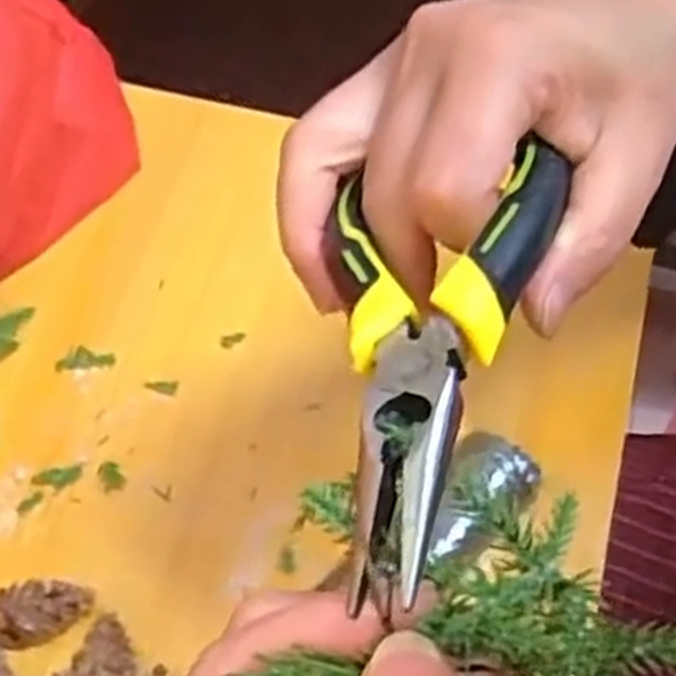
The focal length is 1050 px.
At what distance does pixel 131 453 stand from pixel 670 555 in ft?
0.799

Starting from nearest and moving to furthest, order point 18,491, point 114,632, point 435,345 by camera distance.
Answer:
point 435,345
point 114,632
point 18,491

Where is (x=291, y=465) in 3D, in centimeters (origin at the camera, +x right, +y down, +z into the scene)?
(-1.9, 5.3, 43.3)

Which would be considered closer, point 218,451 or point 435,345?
point 435,345

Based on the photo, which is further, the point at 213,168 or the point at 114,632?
the point at 213,168

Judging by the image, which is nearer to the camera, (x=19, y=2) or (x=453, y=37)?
(x=453, y=37)

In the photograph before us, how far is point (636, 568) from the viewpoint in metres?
0.464

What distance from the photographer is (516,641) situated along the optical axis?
0.606 ft

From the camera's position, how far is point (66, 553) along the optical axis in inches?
16.50

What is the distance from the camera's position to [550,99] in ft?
0.810

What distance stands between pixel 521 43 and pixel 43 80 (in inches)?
11.27

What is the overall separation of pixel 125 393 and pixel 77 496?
0.049 metres

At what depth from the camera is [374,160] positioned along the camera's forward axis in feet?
0.861

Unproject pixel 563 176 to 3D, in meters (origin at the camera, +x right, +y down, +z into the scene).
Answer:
(0.055, -0.039, 0.254)

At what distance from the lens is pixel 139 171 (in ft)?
1.677

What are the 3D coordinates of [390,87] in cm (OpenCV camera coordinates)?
(1.4, -6.4, 26.8)

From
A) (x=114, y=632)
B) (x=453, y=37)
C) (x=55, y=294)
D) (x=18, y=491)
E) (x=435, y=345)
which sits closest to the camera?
(x=435, y=345)

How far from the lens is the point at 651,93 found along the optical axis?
0.258 meters

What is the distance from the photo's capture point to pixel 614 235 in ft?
0.800

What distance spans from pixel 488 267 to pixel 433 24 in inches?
2.72

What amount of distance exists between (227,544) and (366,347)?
219mm

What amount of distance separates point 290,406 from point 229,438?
0.029 meters

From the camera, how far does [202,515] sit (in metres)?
0.428
